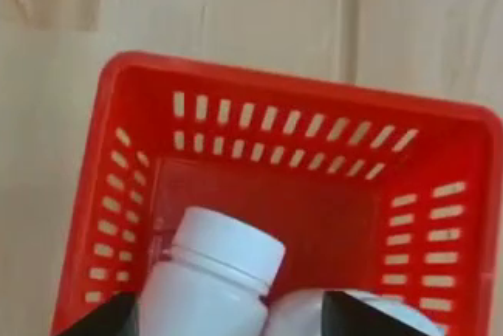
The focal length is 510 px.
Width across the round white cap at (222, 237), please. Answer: 1.3 cm
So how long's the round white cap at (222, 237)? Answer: 3.2 cm
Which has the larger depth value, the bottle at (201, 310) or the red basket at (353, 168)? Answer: The red basket
